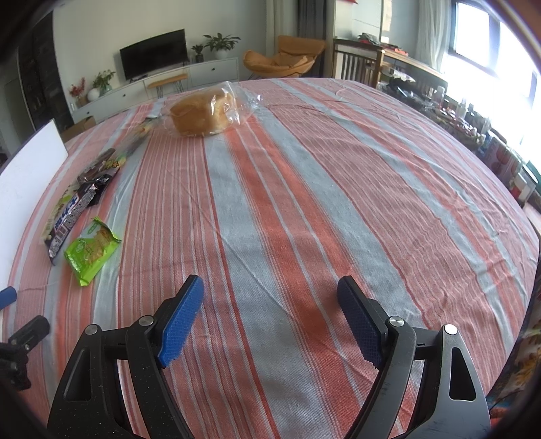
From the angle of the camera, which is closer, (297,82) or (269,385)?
(269,385)

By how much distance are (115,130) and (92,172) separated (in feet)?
0.672

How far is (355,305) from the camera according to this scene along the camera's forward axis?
0.282 feet

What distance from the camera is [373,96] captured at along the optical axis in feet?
1.350

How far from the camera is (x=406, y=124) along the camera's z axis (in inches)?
11.93

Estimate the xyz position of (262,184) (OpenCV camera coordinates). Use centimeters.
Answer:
(-0.4, -3.5, 18.1)

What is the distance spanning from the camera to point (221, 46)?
181.5 centimetres

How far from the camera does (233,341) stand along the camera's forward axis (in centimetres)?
10.0

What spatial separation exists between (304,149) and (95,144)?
39.4 centimetres

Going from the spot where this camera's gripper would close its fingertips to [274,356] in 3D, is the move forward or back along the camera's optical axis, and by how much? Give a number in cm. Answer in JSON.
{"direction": "back", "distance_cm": 3.5}

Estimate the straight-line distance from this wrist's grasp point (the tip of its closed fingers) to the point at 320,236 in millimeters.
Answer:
48

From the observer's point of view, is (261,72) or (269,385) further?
(261,72)

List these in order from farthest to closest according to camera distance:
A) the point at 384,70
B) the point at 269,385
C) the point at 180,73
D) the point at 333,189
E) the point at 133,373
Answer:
the point at 180,73
the point at 384,70
the point at 333,189
the point at 269,385
the point at 133,373

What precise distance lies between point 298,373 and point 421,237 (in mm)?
140

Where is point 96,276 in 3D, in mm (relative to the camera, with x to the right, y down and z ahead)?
(-135, 42, 121)

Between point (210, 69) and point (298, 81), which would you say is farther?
point (210, 69)

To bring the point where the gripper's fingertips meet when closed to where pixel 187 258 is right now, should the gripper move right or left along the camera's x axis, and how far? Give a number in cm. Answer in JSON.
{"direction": "left", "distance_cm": 5.6}

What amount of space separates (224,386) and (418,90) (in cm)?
106.8

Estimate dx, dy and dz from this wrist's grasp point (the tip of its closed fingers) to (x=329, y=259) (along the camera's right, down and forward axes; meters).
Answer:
(0.040, -0.013, 0.003)

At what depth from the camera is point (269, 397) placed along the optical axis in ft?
0.260

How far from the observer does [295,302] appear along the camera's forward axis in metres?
0.114

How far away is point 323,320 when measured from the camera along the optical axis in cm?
10.6

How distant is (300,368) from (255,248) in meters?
0.082

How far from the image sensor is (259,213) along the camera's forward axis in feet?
0.523

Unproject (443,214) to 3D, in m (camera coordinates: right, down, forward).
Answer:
(0.180, -0.010, 0.155)

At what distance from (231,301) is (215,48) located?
111.80 inches

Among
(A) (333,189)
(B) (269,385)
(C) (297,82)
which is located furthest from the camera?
(C) (297,82)
